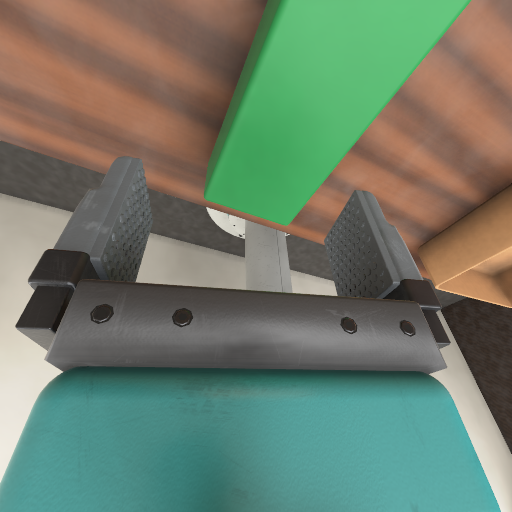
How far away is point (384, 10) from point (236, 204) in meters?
0.138

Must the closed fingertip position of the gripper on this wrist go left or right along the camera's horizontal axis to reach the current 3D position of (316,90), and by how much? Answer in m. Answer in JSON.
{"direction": "right", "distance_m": 0.038}

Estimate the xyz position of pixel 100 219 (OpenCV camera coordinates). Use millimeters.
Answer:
(-49, -12, 82)

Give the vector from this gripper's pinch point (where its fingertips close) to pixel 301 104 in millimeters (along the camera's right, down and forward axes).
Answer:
(30, -64, 22)

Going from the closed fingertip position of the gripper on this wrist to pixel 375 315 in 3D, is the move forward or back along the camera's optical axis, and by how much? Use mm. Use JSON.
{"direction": "back", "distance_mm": 56}

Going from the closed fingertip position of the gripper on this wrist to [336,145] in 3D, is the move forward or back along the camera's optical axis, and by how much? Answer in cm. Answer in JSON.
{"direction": "forward", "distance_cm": 4.3}

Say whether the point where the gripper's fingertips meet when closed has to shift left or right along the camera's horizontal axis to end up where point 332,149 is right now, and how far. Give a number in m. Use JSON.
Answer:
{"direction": "right", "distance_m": 0.055}

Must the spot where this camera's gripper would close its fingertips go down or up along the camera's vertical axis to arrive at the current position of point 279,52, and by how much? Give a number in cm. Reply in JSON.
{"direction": "up", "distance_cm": 7.8}

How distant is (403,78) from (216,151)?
125 mm

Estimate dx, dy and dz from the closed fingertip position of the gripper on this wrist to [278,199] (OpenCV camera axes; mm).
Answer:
(22, -21, 79)

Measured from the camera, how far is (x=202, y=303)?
6.5 centimetres

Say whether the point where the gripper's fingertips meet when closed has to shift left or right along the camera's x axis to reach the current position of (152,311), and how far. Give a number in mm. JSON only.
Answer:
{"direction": "left", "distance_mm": 21}

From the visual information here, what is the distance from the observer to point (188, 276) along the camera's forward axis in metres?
1.372

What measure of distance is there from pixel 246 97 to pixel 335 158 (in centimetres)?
7.2

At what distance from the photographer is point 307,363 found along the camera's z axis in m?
0.061

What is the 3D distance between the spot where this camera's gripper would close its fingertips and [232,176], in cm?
7.0

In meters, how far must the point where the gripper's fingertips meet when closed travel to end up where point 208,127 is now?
0.118

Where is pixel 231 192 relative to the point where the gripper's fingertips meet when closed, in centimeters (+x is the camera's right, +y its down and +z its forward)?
(-1.5, -2.5, 7.2)

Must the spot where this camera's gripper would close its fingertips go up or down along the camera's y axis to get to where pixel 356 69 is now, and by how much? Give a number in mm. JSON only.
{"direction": "up", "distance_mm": 74}

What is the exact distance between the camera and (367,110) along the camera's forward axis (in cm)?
15.4
